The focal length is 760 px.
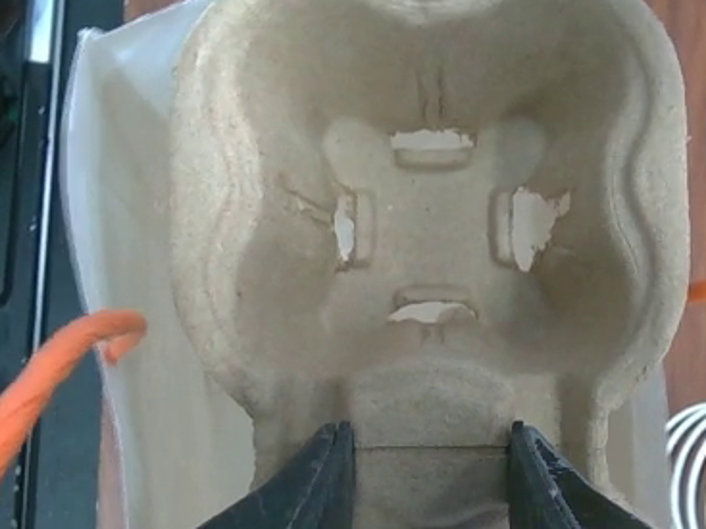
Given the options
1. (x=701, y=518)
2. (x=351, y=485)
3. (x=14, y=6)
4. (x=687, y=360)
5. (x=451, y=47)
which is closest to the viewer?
(x=351, y=485)

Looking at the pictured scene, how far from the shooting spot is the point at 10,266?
411mm

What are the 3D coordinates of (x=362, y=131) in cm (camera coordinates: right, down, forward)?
(0.3, -3.0, 18.1)

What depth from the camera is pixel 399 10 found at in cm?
15.2

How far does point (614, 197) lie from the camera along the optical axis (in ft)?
0.458

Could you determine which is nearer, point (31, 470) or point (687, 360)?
point (31, 470)

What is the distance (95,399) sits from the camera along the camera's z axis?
405mm

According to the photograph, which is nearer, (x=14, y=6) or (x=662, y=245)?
(x=662, y=245)

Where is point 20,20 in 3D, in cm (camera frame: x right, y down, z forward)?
(-17.5, -12.8, 43.7)

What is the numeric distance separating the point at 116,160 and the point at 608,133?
121 mm

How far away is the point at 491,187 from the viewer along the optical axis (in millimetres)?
181

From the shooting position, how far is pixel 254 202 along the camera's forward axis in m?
0.149

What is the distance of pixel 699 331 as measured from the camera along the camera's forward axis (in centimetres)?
46.5

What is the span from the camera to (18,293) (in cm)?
41.0

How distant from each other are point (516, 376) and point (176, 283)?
66mm

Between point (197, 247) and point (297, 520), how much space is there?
0.064 meters

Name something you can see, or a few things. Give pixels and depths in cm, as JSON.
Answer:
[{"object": "beige moulded pulp cup carrier", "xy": [424, 127], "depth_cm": 18.2}]

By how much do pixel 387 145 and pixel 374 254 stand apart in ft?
0.086
